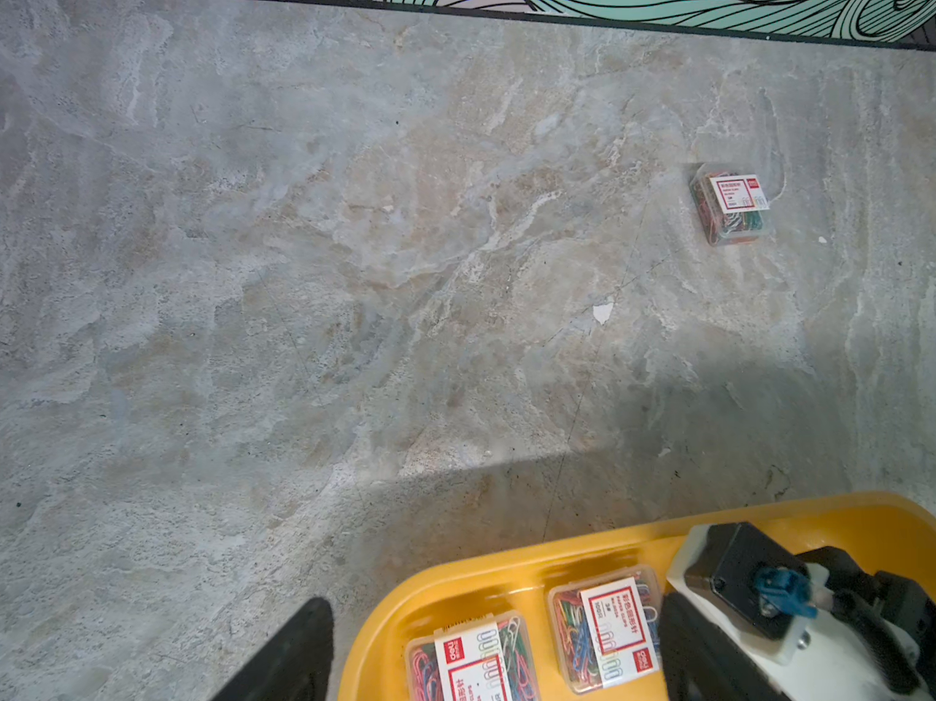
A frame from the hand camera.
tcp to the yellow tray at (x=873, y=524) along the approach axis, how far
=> 12.7 centimeters
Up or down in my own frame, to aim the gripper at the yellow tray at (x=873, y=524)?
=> down
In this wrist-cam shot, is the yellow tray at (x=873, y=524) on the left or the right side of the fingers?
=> right
